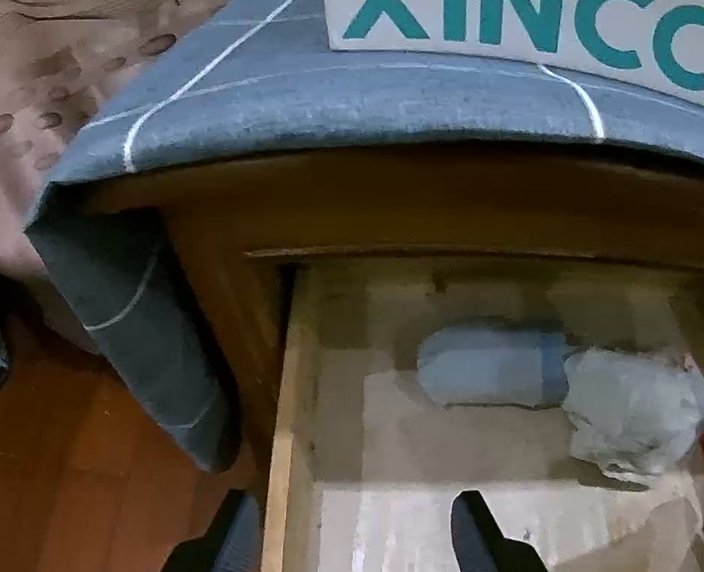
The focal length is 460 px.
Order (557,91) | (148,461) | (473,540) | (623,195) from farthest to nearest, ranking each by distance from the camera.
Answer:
1. (148,461)
2. (623,195)
3. (557,91)
4. (473,540)

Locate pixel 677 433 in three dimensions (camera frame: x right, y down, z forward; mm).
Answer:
(207, 83, 227)

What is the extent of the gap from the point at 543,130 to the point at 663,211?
4.26 inches

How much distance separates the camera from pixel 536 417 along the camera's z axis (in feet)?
0.94

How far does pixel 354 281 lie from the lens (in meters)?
0.36

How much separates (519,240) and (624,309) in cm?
22.3

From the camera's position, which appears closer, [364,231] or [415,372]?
[364,231]

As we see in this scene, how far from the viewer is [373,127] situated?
109mm

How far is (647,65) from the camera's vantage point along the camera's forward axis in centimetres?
13.5

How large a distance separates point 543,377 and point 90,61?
51.7cm

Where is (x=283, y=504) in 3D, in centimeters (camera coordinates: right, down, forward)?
(-3.3, 10.1, 19.5)

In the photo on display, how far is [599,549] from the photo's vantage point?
218 mm

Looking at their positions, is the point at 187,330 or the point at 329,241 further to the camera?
the point at 187,330

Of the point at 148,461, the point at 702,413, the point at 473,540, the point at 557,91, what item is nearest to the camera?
the point at 473,540

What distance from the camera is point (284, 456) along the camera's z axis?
0.21 meters

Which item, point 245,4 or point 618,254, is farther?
point 245,4

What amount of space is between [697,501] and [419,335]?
0.24 m

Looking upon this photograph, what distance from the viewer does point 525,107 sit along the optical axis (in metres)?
0.11

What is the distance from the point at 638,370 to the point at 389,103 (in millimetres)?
234

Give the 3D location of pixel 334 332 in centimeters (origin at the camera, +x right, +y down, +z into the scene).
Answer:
(-1.3, 3.4, 34.4)

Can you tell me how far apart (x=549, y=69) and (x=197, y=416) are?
28.1 centimetres

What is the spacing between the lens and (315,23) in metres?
0.20

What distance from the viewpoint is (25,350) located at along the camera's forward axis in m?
0.71
